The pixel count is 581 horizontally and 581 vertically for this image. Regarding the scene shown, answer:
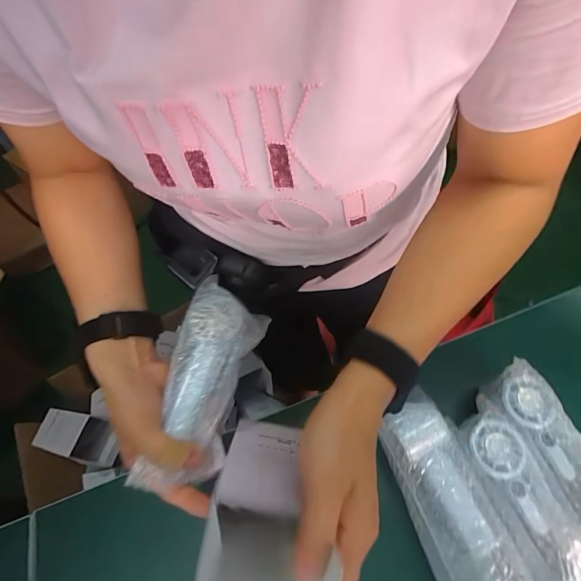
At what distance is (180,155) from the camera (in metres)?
0.212

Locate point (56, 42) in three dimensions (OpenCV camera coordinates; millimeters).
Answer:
(-117, -124, 184)

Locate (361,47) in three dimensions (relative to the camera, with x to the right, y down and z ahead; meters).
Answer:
(0.031, -0.107, 0.162)

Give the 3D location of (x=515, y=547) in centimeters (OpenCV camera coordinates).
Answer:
(22.2, 25.4, 36.5)

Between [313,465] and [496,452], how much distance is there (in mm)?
271

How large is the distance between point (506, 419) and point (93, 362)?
1.414 feet

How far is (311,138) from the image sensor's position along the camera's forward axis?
0.192m

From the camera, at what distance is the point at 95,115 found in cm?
20.8

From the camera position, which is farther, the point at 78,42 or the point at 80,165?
the point at 80,165

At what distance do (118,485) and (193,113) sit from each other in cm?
48.8

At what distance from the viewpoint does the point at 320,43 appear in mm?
163

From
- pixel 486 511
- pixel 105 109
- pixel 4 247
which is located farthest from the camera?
pixel 4 247

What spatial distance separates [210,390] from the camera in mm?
321

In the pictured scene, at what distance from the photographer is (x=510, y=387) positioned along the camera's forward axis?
425 millimetres

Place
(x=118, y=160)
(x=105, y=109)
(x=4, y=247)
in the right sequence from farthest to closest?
(x=4, y=247) > (x=118, y=160) > (x=105, y=109)

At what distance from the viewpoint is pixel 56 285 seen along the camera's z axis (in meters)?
1.674

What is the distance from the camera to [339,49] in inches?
6.38

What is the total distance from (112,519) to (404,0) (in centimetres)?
57.7

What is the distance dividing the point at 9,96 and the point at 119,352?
21.1 cm

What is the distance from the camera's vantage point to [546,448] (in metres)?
0.404

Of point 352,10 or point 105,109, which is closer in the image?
point 352,10

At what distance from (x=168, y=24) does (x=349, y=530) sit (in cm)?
28.7

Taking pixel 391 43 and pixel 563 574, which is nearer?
pixel 391 43
